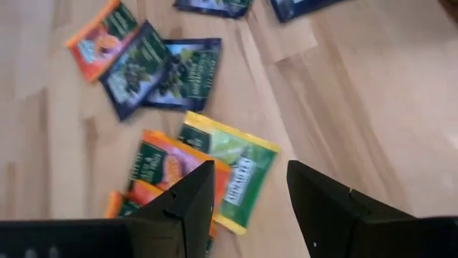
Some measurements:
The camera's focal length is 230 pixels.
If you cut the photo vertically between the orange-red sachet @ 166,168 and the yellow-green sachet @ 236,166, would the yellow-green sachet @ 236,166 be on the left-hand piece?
no
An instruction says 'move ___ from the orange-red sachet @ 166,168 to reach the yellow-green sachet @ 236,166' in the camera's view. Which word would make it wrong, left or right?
left
